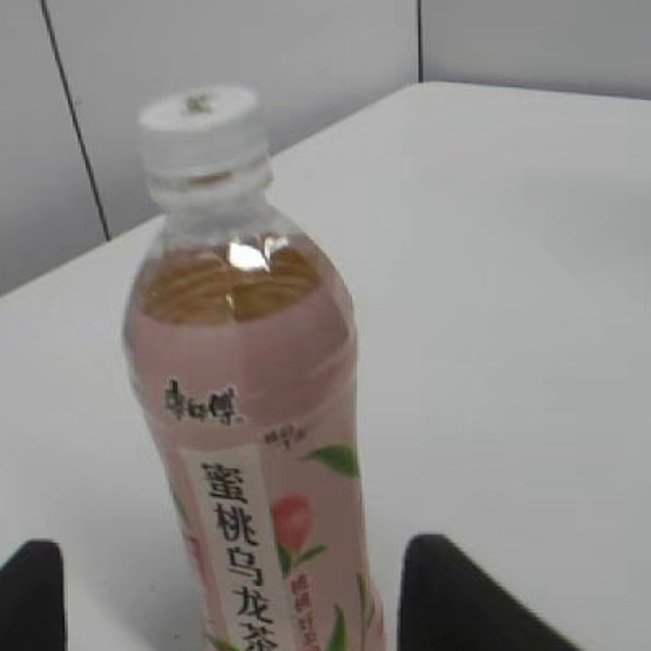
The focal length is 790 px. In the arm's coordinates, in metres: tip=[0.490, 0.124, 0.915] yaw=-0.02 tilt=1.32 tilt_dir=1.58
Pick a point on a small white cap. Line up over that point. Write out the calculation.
Small white cap: pixel (207, 130)
Going straight down, the gripper lands: below the image
Offset right in the image: about 0.000 m
Offset up in the image: about 0.096 m
Image right, in the arm's axes = (cos(yaw), sin(yaw)) = (cos(-0.02), sin(-0.02)) = (1.000, -0.020)
Image up, in the arm's axes = (-sin(yaw), cos(yaw)) = (0.020, 1.000)
Move = offset right * image right + offset up * image up = 0.000 * (1.000, -0.020) + 0.096 * (0.020, 1.000) = (0.002, 0.096) m
Goal = tip + move = (0.490, 0.124) + (0.002, 0.096) = (0.492, 0.220) m
Length of the move = sqrt(0.002^2 + 0.096^2) = 0.096 m
Already lined up (within 0.02 m)? 0.096 >= 0.02, so no
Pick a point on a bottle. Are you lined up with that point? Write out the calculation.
Bottle: pixel (239, 338)
Going straight down, the gripper lands: below the image
Offset right in the image: about 0.002 m
Offset up in the image: about 0.075 m
Image right, in the arm's axes = (cos(yaw), sin(yaw)) = (cos(-0.02), sin(-0.02)) = (1.000, -0.020)
Image up, in the arm's axes = (-sin(yaw), cos(yaw)) = (0.020, 1.000)
Move = offset right * image right + offset up * image up = 0.002 * (1.000, -0.020) + 0.075 * (0.020, 1.000) = (0.004, 0.075) m
Goal = tip + move = (0.490, 0.124) + (0.004, 0.075) = (0.494, 0.199) m
Length of the move = sqrt(0.004^2 + 0.075^2) = 0.075 m
Lined up (within 0.02 m)? 0.075 >= 0.02, so no
